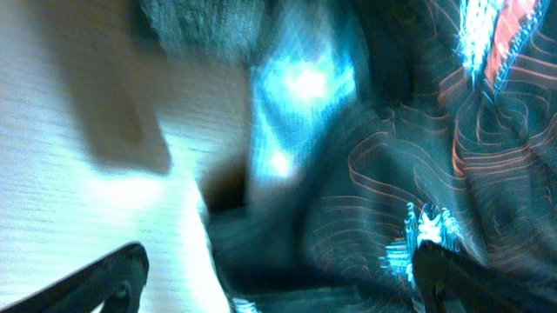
Can you tell me whether the spot at pixel <275, 23> or the spot at pixel <274, 194> is closer to the camera?
The spot at pixel <275, 23>

Would the spot at pixel <18, 47> be farther from the viewpoint than the spot at pixel <127, 204>?
No

Work out how far the spot at pixel <97, 279> is from the camera's viewpoint. Report lengths in cm.
~7.0 cm

Work out how far the spot at pixel <74, 168> is from the camera's viewpoint. Report lengths in cm.
~11.0 cm

i need the depth for the spot at pixel <217, 48>
Report lengths in cm.
~10.5 cm

I'd like to know the distance between the spot at pixel <18, 47> and the spot at pixel <275, 23>. Report lengths in cm.
~8.5 cm

